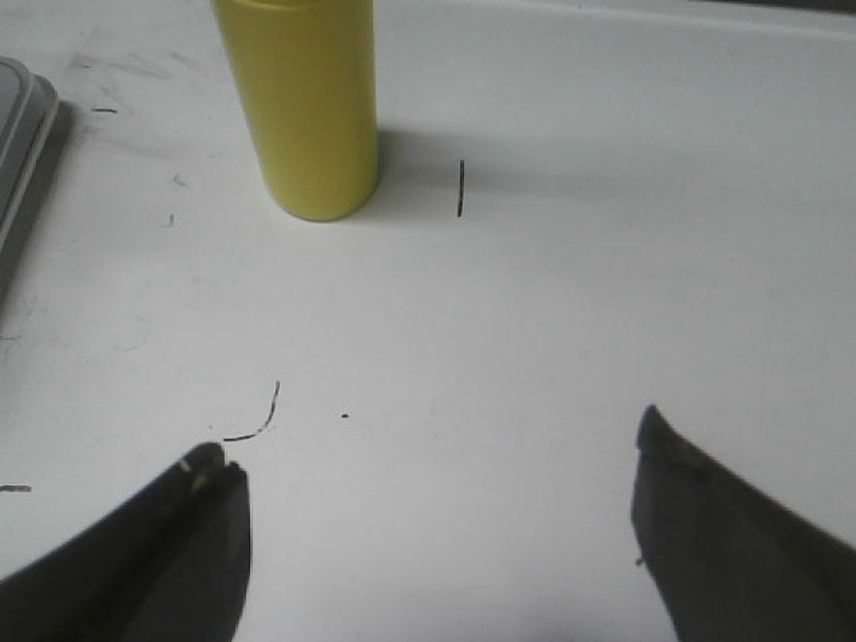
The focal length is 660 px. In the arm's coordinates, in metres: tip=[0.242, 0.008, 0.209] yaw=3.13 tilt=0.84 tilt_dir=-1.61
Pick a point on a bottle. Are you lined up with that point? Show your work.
Bottle: pixel (301, 54)
Spot straight below the gripper: (427, 586)
Error right in the picture ~ -0.046 m
Error up in the picture ~ 0.171 m
Picture right, in the arm's axes = (cos(yaw), sin(yaw)) = (cos(3.13), sin(3.13)) = (-1.000, 0.012)
Picture up, in the arm's axes = (-sin(yaw), cos(yaw)) = (-0.012, -1.000)
Move = error right * picture right + error up * picture up = -0.046 * (-1.000, 0.012) + 0.171 * (-0.012, -1.000) = (0.044, -0.172) m
Target = tip + move = (0.242, 0.008) + (0.044, -0.172) = (0.286, -0.164) m
Length of the move = sqrt(0.044**2 + (-0.172)**2) = 0.178 m
Lined up (within 0.02 m)? 0.178 >= 0.02, so no
